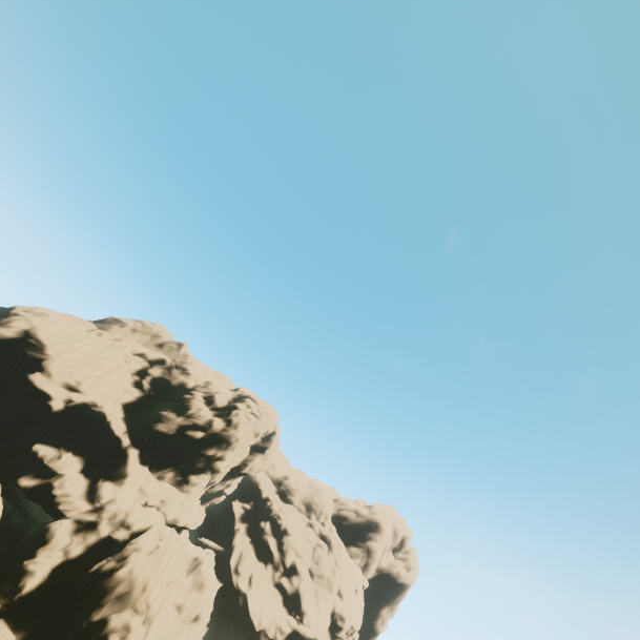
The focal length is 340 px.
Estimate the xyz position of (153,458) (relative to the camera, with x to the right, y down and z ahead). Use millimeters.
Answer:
(-20467, 17176, 41144)

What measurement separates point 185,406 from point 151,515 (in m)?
13.6

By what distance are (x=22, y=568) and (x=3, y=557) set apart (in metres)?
2.12

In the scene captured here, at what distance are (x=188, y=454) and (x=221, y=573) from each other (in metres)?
19.8

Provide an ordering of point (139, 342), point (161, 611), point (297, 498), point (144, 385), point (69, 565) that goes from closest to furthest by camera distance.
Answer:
point (69, 565), point (161, 611), point (144, 385), point (139, 342), point (297, 498)

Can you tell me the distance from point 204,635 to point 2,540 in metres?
24.9

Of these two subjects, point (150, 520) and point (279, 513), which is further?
point (279, 513)

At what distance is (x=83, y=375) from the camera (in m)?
42.7

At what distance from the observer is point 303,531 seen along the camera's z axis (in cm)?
5966

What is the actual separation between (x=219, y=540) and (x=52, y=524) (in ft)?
106

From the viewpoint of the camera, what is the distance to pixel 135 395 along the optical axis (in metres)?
47.2

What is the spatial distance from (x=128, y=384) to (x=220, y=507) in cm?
3109

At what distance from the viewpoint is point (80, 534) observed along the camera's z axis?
3155cm

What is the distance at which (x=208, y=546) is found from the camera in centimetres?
5059

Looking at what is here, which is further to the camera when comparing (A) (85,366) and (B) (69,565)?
(A) (85,366)

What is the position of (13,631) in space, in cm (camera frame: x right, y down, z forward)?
(-2480, 2518, 2688)

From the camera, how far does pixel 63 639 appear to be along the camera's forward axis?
95.3ft

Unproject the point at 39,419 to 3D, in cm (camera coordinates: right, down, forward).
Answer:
(-3191, 1145, 3795)

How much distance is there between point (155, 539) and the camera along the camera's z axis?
111 feet

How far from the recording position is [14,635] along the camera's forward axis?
26.9m

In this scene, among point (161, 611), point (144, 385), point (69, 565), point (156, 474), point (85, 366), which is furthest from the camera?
point (144, 385)

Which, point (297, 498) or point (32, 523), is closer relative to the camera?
point (32, 523)

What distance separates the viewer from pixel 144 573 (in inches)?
1260
